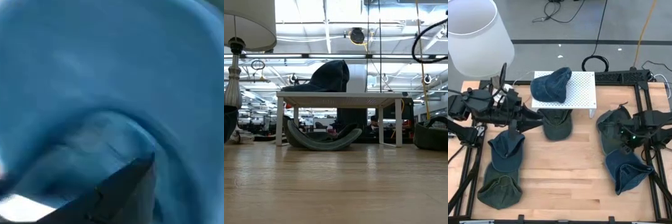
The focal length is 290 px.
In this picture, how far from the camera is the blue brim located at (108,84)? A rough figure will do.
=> approximately 16 cm
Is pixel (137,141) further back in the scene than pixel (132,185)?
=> yes
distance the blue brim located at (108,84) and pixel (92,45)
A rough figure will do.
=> approximately 2 cm
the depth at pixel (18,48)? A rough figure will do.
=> approximately 17 cm
